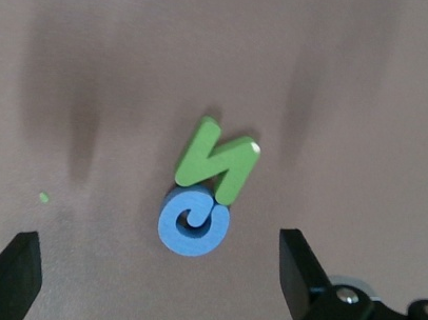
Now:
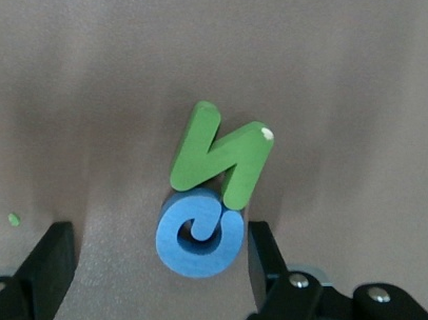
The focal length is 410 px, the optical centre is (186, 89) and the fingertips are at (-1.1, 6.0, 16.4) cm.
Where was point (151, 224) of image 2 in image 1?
[155, 210]
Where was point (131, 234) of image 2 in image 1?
[137, 217]
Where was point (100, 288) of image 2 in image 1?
[107, 259]
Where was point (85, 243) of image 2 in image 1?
[99, 222]
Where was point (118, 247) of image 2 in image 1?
[125, 227]
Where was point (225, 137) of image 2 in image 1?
[222, 146]
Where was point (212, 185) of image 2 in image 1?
[207, 184]
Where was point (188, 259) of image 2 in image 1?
[182, 240]
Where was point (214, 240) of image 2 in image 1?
[205, 227]
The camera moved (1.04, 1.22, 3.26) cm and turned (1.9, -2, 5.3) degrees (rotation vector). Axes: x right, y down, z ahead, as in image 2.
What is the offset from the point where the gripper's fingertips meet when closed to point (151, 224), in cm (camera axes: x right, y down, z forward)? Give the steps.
In image 1: (155, 210)
Lens distortion: small
Without the rotation = (155, 210) rotated by (-1.9, 2, -5.3) degrees = (181, 226)
Shift in x = 181 - 151 = 30 px
Pixels from centre = 181 - 186 = -5 px
Depth = (focal length · move right - pixels from centre · move ahead) / shift = (410 · 1.04 - (-5) · 3.26) / 30 = (426.4 - (-16.3)) / 30 = 442.7 / 30 = 14.8 cm
Right of the camera = (x - centre x) · depth / focal length = (151 - 186) · 14.8 / 410 = -1.3 cm
Down from the camera = (y - centre y) · depth / focal length = (224 - 89) · 14.8 / 410 = 4.9 cm
From the fingertips = (right, down, depth) - fingertips = (-1.3, 4.9, 14.8) - (-1.1, 6.0, 16.4) = (-0.2, -1.1, -1.6) cm
Would closing now pinch that exact spot? maybe
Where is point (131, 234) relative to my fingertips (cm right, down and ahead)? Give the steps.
In image 1: (137, 217)
Lens distortion: small
Without the rotation = (137, 217) rotated by (-1.9, 2, -5.3) degrees = (164, 235)
Shift in x = 164 - 131 = 33 px
Pixels from centre = 164 - 186 = -22 px
Depth = (focal length · move right - pixels from centre · move ahead) / shift = (410 · 1.04 - (-22) · 3.26) / 33 = (426.4 - (-71.72)) / 33 = 498.12 / 33 = 15.1 cm
Right of the camera = (x - centre x) · depth / focal length = (131 - 186) · 15.1 / 410 = -2.0 cm
Down from the camera = (y - centre y) · depth / focal length = (234 - 89) · 15.1 / 410 = 5.3 cm
From the fingertips = (right, down, depth) - fingertips = (-2.0, 5.3, 15.1) - (-1.1, 6.0, 16.4) = (-0.9, -0.7, -1.3) cm
Would closing now pinch that exact spot? yes
